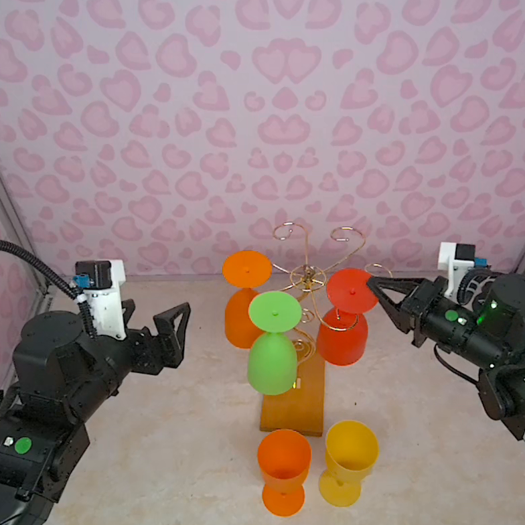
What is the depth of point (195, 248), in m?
1.199
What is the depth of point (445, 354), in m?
0.638
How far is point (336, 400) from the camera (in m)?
1.011
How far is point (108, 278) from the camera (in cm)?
55.9
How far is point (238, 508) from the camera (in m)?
0.875
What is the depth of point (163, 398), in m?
1.025
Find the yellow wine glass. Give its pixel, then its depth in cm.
(351, 451), 83.5 cm
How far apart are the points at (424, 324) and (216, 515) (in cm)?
49.0
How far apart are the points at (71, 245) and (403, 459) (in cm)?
87.1
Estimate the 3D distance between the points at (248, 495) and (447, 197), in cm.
75.6
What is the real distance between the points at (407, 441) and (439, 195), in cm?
53.7
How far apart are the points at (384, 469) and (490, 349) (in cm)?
39.8
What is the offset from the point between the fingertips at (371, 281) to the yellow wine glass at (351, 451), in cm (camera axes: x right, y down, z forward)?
-0.5, 27.4, 12.5
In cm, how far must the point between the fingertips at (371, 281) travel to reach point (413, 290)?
6.2
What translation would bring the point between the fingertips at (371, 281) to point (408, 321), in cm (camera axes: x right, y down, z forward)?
3.3, 5.6, -6.7
